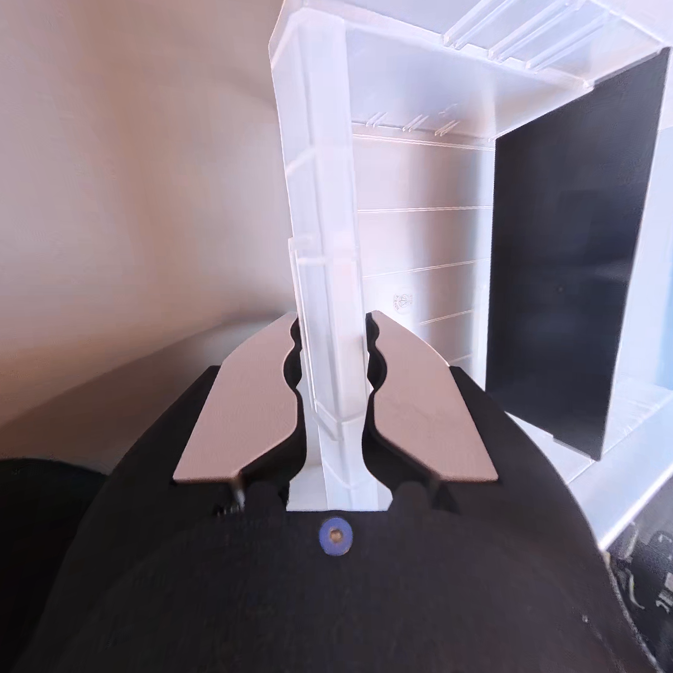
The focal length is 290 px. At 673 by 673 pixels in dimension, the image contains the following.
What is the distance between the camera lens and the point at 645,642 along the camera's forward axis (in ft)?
7.35

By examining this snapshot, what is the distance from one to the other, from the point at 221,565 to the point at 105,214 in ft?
0.41

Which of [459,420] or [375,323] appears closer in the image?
[459,420]

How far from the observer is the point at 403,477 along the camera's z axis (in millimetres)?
69

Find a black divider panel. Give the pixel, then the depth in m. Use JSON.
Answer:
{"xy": [572, 273], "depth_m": 0.160}

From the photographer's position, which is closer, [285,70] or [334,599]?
[334,599]

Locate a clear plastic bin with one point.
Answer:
[420,183]

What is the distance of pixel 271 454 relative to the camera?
0.221 feet

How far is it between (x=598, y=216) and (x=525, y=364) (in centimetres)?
9.5

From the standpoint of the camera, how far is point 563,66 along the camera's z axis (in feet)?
0.41

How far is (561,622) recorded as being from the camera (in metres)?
0.04

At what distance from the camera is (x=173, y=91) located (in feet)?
0.36

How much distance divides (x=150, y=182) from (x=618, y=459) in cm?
32.2

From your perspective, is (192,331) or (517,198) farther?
(517,198)

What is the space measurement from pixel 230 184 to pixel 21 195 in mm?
69

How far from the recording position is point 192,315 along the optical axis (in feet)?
0.42

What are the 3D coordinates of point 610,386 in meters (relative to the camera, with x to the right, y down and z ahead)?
(0.145, 0.027, 0.153)

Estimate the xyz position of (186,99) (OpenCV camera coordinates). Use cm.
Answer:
(-5.9, -9.2, 11.2)

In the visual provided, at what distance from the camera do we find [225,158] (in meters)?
0.12
